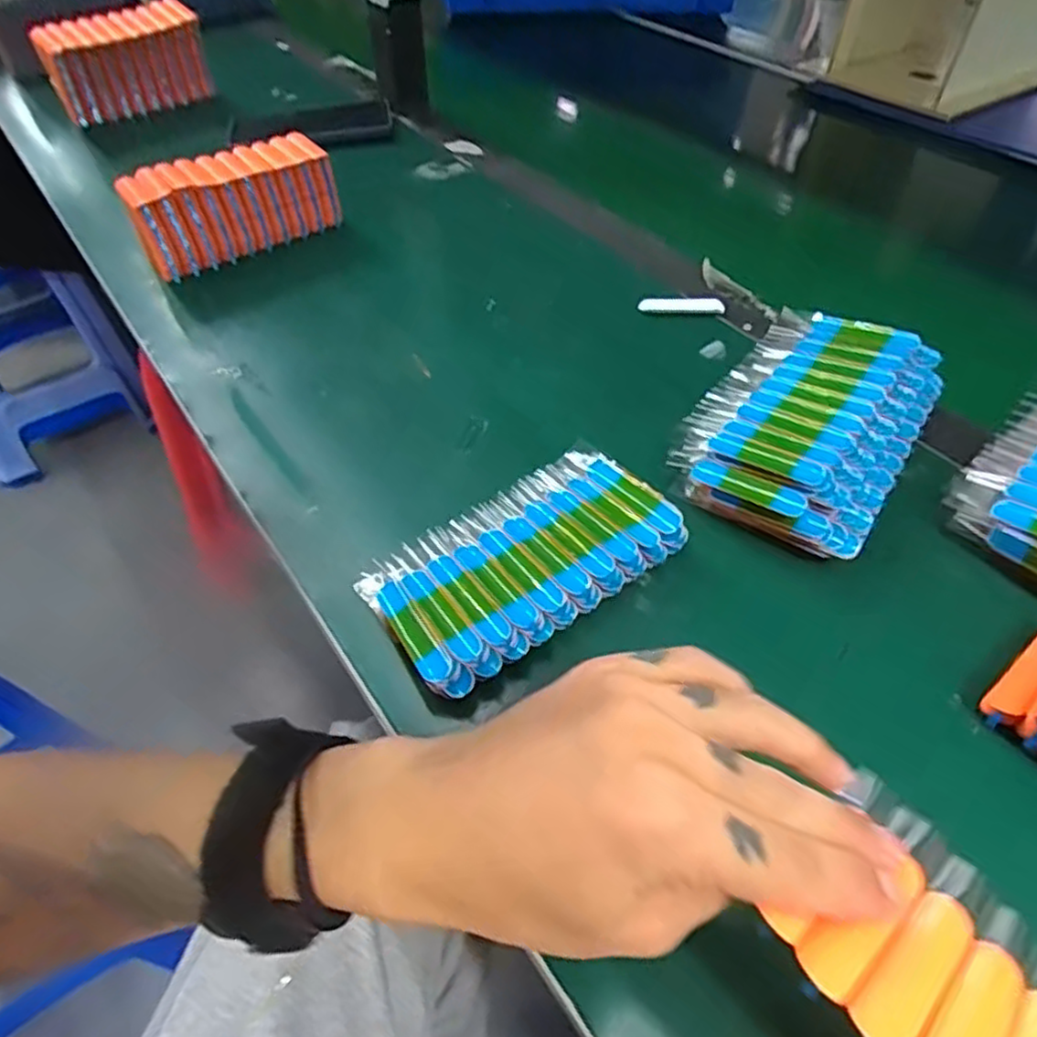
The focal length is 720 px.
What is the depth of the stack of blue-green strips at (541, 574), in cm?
36.7
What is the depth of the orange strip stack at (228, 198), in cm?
56.4
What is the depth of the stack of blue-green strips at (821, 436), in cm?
41.1
